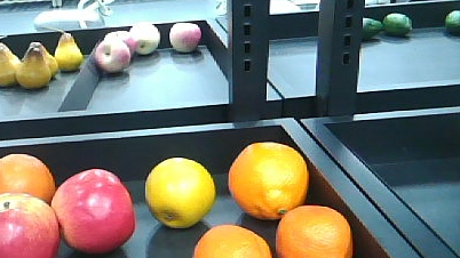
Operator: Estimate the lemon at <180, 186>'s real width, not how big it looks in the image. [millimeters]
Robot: Approximately 82 mm
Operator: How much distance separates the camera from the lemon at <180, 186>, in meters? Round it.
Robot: Approximately 0.65 m
